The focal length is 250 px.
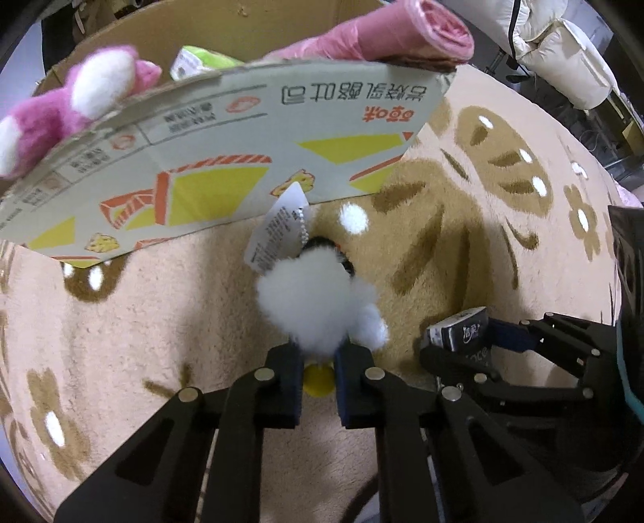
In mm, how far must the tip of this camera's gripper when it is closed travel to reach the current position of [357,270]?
45

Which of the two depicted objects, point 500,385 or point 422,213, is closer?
point 500,385

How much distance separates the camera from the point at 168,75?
0.437ft

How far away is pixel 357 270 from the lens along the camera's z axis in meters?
0.15

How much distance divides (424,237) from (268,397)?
0.476ft

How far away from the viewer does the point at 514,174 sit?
0.20 m

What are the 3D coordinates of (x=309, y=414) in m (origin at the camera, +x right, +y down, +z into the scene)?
(-0.005, 0.090, 0.128)

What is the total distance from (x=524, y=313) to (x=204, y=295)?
251 millimetres

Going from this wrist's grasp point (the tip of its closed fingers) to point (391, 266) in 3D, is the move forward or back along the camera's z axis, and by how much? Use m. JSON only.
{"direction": "forward", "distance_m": 0.027}

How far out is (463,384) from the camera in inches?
3.89

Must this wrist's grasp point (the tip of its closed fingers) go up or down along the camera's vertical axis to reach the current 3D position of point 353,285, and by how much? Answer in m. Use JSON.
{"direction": "up", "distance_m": 0.026}

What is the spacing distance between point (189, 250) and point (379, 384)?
0.445 ft

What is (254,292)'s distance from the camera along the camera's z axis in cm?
14.3

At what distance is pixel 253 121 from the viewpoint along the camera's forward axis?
0.07m

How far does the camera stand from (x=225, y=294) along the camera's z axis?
14.1 cm

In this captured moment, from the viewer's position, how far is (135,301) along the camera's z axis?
13.3 cm

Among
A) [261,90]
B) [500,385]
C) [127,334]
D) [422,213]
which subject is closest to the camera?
[261,90]

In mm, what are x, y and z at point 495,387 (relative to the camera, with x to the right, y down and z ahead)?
(81, 57, 82)

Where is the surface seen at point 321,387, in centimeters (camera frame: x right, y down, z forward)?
(0.1, 5.3, 9.6)

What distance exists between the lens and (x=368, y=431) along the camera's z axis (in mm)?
129

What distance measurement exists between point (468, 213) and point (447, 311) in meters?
0.08

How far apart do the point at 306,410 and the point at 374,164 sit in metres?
0.15

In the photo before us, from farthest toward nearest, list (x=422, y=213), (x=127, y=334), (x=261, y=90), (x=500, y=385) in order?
(x=422, y=213), (x=127, y=334), (x=500, y=385), (x=261, y=90)

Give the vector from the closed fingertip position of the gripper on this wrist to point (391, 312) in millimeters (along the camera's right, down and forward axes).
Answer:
(46, -3, 20)

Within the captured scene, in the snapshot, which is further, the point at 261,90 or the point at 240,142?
the point at 240,142

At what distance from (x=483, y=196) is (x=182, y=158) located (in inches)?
8.87

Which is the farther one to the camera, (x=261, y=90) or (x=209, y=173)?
(x=209, y=173)
